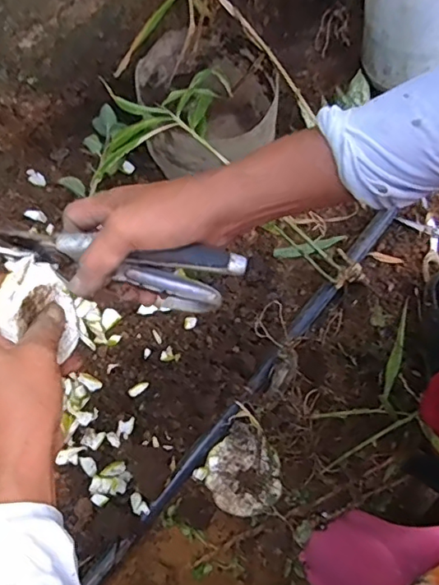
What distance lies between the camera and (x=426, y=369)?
0.659 m

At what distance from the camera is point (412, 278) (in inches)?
28.44

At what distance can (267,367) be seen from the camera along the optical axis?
64.1cm

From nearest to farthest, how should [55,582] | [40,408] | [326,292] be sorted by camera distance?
[55,582], [40,408], [326,292]

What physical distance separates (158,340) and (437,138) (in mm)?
384

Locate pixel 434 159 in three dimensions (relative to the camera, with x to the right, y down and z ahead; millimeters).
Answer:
(121, -73, 320)

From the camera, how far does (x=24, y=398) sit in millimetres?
302

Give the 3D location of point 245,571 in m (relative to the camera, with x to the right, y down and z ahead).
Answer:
(0.032, 0.334, 0.610)

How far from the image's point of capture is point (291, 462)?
62.8 centimetres

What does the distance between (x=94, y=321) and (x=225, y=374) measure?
0.166 meters

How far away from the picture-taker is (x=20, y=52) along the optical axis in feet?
1.980

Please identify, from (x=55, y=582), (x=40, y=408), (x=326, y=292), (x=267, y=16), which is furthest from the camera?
(x=267, y=16)

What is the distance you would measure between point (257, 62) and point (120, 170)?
220 millimetres

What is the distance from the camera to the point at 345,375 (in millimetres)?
659

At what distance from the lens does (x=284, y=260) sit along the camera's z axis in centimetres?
71.6

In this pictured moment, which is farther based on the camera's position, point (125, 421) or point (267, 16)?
point (267, 16)

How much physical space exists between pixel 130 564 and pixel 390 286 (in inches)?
18.87

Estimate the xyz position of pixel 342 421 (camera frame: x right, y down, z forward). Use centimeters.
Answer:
(14.7, 15.6, 63.8)

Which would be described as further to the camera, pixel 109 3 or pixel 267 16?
pixel 267 16

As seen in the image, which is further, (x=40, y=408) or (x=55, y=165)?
(x=55, y=165)

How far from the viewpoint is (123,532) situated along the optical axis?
22.61 inches

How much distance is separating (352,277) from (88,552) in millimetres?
456

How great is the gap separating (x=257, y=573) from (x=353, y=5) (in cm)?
79.4
